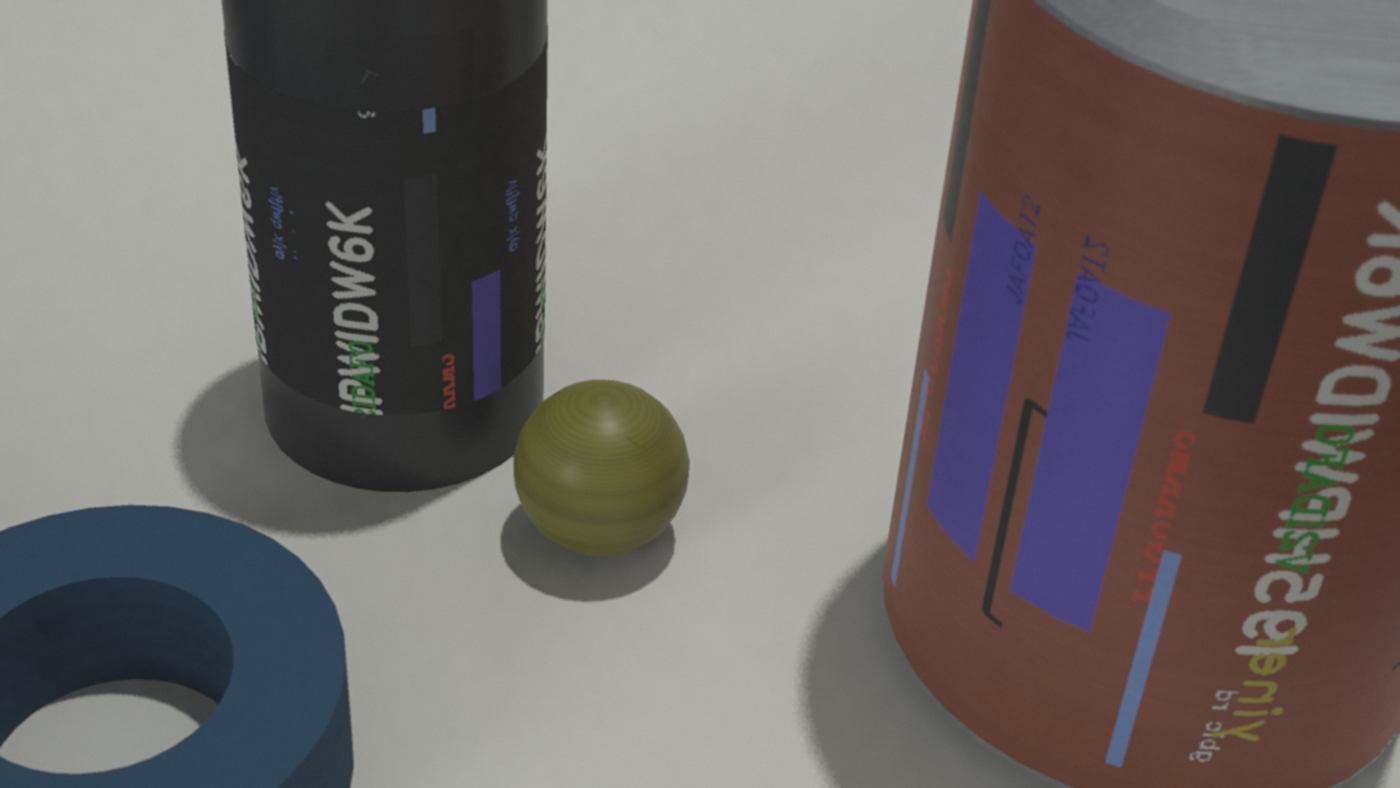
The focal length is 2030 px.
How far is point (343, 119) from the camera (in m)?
0.259
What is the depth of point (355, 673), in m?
0.272
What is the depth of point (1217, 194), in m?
0.201
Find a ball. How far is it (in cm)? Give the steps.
Location: (601, 467)
Edges: (601, 379), (601, 555)
Span in the image = 555 - 379 = 176 px
Physical span ~ 2.4 cm
Depth = focal length * physical span / span in the image = 2030 * 2.4 / 176 = 27.7 cm
